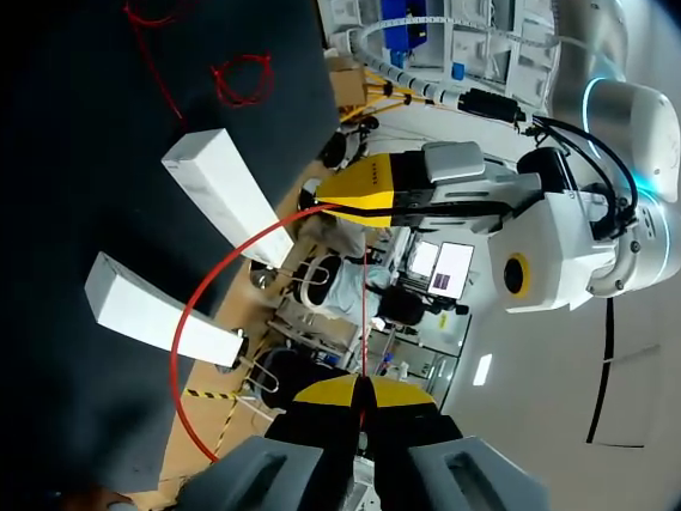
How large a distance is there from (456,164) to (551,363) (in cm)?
278.3

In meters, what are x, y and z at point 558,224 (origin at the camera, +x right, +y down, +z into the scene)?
(0.109, -0.018, 0.092)

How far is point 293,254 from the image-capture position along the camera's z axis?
7.064ft

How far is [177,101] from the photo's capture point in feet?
0.894

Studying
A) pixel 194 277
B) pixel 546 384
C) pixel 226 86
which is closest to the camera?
pixel 226 86

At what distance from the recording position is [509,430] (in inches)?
72.42

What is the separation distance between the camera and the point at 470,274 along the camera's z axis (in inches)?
160.85

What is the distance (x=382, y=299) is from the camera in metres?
1.376

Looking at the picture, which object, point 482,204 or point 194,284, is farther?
point 194,284

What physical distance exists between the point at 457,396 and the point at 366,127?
5315mm

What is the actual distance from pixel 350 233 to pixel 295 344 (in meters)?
1.364

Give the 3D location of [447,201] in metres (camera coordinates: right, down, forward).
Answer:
(0.061, -0.032, 0.135)

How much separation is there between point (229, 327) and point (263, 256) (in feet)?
4.650

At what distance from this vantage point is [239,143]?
0.422 metres

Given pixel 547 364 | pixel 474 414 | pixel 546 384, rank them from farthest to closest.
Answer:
pixel 474 414 → pixel 547 364 → pixel 546 384

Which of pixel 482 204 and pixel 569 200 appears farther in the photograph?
pixel 482 204

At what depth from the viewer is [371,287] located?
4.472 feet

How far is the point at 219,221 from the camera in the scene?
0.399 metres

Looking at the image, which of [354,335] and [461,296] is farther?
[461,296]

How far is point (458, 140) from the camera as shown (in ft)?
6.955

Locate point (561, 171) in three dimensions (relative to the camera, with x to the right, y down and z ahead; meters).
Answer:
(0.142, -0.058, 0.111)

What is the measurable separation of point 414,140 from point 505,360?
327.2 centimetres

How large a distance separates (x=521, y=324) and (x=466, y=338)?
2429 millimetres
